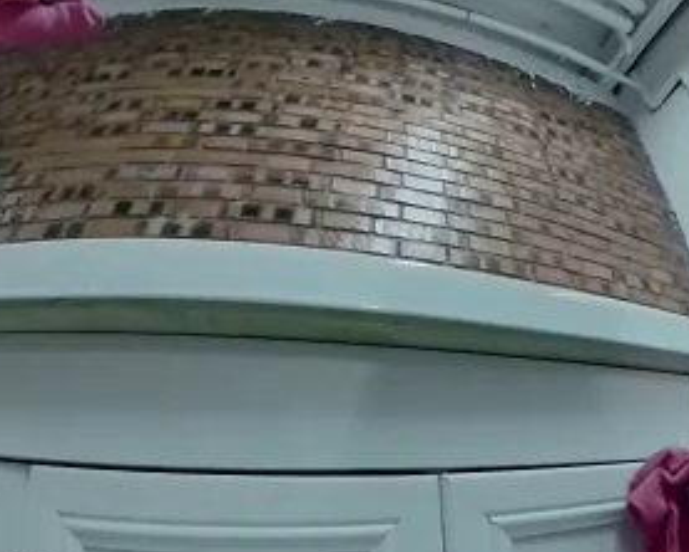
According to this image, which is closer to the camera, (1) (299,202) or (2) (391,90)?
(1) (299,202)

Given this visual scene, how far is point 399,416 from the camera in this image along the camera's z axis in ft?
0.828

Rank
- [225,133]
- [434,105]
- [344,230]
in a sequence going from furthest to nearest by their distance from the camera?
[434,105] → [225,133] → [344,230]

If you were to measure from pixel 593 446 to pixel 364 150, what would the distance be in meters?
1.052

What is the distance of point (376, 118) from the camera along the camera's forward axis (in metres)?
1.250

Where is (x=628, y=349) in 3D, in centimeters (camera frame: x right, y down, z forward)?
(24.1, 5.1, 25.9)

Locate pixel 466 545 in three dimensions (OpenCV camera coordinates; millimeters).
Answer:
(70, 176, 195)

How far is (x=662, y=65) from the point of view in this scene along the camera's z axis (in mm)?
1414

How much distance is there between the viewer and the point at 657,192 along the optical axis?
1271 mm

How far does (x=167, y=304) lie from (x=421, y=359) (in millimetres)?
180

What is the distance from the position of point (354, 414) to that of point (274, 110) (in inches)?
45.91

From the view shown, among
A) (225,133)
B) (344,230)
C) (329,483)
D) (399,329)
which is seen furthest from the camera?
(225,133)

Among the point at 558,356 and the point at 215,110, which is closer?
the point at 558,356

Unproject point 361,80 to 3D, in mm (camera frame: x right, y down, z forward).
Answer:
(29, -689, 1371)

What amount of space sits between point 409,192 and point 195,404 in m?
0.912

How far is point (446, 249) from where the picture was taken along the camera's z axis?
37.99 inches

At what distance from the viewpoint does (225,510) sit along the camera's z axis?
21.5cm

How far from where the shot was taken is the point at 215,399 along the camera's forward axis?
258 millimetres

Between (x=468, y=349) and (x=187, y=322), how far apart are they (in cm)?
20.6

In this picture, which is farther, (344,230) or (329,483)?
(344,230)

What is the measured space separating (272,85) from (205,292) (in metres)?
1.241

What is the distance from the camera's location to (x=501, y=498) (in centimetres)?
21.3

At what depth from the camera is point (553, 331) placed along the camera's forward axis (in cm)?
25.4
